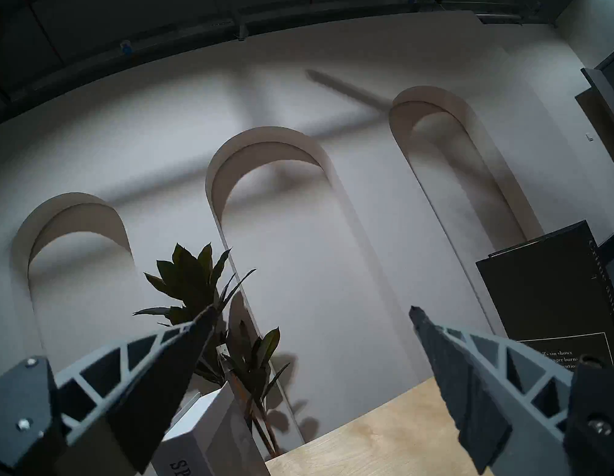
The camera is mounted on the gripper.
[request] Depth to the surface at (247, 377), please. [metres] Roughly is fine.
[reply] 1.4 m
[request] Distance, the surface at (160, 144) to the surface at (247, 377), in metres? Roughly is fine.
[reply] 1.4 m
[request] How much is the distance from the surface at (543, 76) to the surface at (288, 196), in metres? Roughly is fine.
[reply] 3.2 m
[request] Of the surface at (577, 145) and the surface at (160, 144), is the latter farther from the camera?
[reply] no
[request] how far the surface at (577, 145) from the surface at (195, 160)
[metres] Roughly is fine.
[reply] 3.5 m
